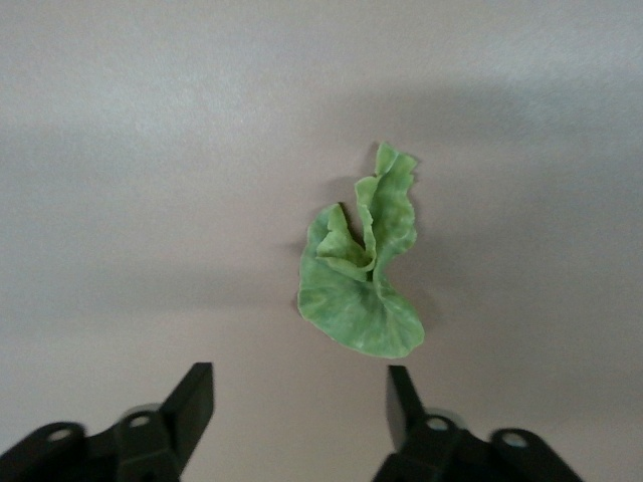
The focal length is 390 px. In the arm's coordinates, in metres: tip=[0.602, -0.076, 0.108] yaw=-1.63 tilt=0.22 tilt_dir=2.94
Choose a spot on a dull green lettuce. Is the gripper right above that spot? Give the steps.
Dull green lettuce: pixel (347, 296)
Spot straight below the gripper: (314, 285)
Gap right in the picture ≈ 0.022 m
Gap up in the picture ≈ -0.008 m
Picture right, in the arm's axes = (cos(yaw), sin(yaw)) = (cos(-1.63), sin(-1.63)) = (-0.059, -0.998)
Picture up, in the arm's axes = (-sin(yaw), cos(yaw)) = (0.998, -0.059)
Move = gap right * picture right + gap up * picture up = 0.022 * (-0.059, -0.998) + (-0.008) * (0.998, -0.059) = (-0.009, -0.021) m
Goal = tip + move = (0.602, -0.076) + (-0.009, -0.021) = (0.593, -0.097) m
Length of the move = sqrt((-0.009)^2 + (-0.021)^2) = 0.023 m
Lined up (within 0.02 m)? 0.023 >= 0.02, so no
